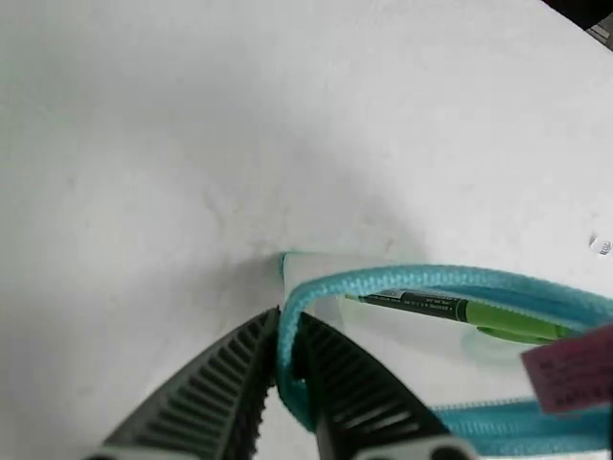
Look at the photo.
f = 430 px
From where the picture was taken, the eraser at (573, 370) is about 3.8 inches away.
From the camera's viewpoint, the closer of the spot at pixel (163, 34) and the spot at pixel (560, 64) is the spot at pixel (163, 34).
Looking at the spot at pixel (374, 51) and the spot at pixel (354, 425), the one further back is the spot at pixel (374, 51).
